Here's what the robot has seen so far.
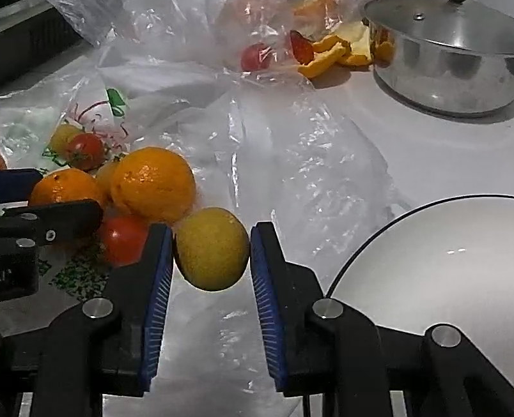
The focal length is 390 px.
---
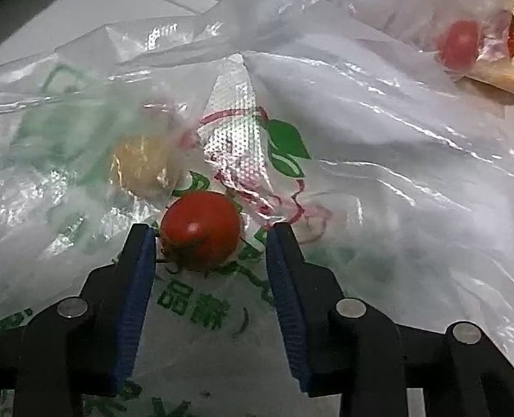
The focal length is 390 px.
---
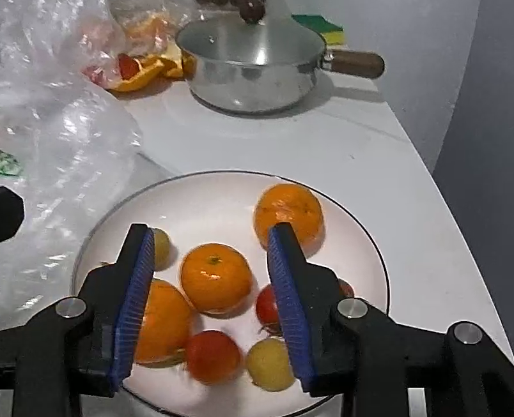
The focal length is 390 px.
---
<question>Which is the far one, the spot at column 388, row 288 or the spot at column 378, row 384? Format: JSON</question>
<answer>{"answer": "spot at column 388, row 288"}</answer>
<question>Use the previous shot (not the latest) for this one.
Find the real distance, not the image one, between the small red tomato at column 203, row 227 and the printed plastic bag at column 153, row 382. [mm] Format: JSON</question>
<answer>{"answer_mm": 55}</answer>
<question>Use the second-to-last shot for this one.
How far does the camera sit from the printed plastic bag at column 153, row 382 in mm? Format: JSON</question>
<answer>{"answer_mm": 119}</answer>
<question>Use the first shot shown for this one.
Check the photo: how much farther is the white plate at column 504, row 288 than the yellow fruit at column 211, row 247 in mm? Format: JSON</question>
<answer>{"answer_mm": 51}</answer>
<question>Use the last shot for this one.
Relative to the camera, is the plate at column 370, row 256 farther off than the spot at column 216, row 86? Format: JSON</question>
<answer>{"answer": false}</answer>
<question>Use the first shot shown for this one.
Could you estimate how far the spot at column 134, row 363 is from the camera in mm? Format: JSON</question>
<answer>{"answer_mm": 71}</answer>
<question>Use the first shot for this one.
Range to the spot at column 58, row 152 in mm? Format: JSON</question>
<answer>{"answer_mm": 250}</answer>
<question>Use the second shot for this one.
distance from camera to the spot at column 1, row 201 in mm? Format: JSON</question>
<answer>{"answer_mm": 134}</answer>
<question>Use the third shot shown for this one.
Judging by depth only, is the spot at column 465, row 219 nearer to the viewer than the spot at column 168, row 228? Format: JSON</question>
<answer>{"answer": false}</answer>
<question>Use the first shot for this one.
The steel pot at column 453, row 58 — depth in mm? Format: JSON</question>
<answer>{"answer_mm": 249}</answer>
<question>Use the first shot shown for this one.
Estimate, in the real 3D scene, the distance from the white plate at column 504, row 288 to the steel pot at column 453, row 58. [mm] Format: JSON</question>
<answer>{"answer_mm": 172}</answer>
